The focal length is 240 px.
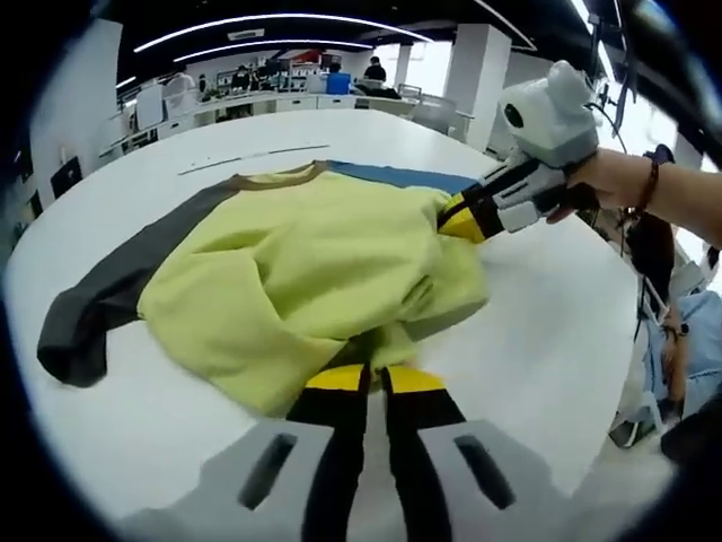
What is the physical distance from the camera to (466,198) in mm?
198

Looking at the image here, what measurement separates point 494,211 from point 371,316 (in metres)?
0.131

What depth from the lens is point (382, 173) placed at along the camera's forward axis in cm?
31.9

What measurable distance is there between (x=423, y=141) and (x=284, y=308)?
56.9 centimetres

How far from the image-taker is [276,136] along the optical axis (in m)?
0.457

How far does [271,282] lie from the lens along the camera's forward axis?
0.117 m

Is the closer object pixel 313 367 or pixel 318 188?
pixel 313 367

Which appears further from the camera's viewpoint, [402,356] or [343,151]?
[343,151]

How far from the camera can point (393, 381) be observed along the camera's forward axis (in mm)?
94

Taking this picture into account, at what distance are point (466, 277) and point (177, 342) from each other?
207mm

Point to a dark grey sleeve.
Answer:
[108, 298]

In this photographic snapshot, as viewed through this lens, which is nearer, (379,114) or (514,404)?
(514,404)

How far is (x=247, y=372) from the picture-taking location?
0.335ft

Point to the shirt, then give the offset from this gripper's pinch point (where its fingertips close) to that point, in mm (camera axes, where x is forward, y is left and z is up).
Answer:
[305, 283], offset (-5, 32, 41)

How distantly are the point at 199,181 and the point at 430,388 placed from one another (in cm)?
38.4

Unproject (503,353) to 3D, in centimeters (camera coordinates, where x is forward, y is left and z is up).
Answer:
(13.9, -9.2, -6.1)

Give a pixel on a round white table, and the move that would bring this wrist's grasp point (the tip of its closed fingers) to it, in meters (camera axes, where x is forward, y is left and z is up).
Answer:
(543,339), offset (0.024, -0.141, -0.009)

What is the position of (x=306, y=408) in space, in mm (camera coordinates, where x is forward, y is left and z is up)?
(71, 23, -50)

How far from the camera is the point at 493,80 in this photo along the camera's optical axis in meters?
2.839

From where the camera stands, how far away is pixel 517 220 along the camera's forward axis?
15.7 centimetres
